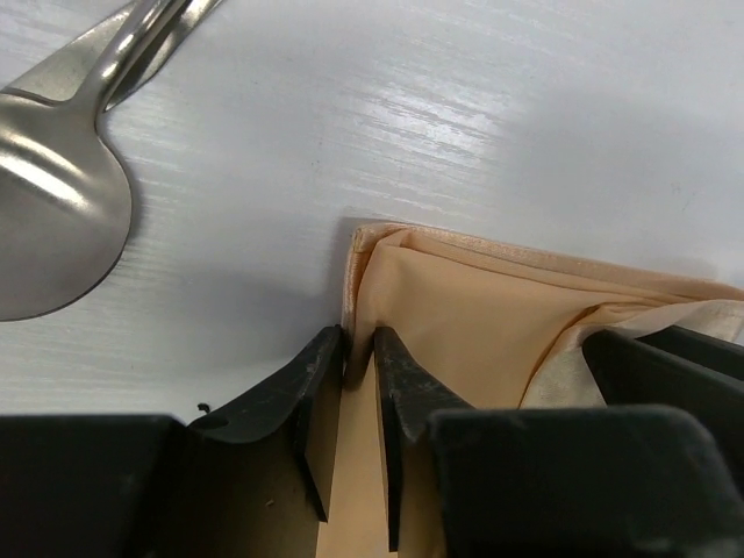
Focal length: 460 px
> Is the part of the cloth @ <494, 316> lost if only the left half of the frame is kept?
yes
> For someone standing behind the camera and looking the same way, is the spoon @ <65, 194> to their left or right?
left
